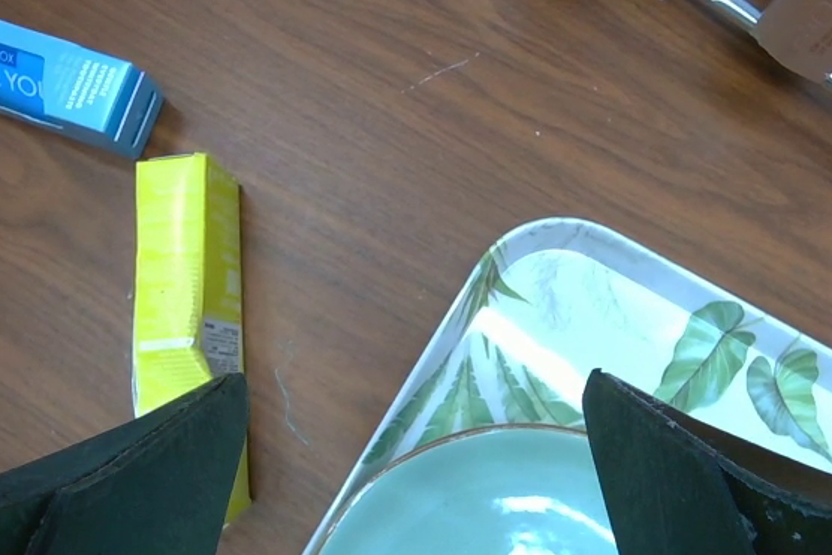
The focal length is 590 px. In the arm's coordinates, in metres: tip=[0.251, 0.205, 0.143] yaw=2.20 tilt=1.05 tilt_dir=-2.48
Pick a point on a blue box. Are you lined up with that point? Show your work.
Blue box: at (33, 77)
Spot straight below the gripper: (431, 399)
Offset right in the image: about -0.189 m
Offset up in the image: about 0.151 m
Image right, in the arm's axes = (cos(yaw), sin(yaw)) = (cos(2.20), sin(2.20)) = (-0.589, 0.808)
Image up, in the arm's axes = (-sin(yaw), cos(yaw)) = (-0.808, -0.589)
Move = offset right * image right + offset up * image up = -0.189 * (-0.589, 0.808) + 0.151 * (-0.808, -0.589) = (-0.011, -0.242) m
Target = tip + move = (0.251, 0.205) + (-0.011, -0.242) = (0.240, -0.037) m
Distance to move = sqrt((-0.011)^2 + (-0.242)^2) = 0.242 m
Lined up (within 0.02 m)? 0.242 >= 0.02, so no
